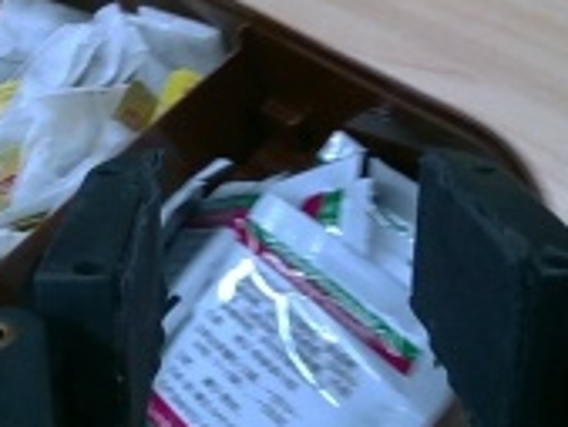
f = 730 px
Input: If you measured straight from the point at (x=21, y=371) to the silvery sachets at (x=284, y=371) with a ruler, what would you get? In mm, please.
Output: About 121 mm, straight-line.
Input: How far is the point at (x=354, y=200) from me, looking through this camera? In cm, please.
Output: Roughly 20.8 cm from the viewpoint.
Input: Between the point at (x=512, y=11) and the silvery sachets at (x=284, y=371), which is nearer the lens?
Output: The silvery sachets at (x=284, y=371), it seems.
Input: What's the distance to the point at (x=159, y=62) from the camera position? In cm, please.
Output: Looks like 26.2 cm.
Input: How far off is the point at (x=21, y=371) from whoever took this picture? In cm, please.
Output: Somewhere near 6.3 cm.
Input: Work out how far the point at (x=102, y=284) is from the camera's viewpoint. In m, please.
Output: I'd estimate 0.071 m.
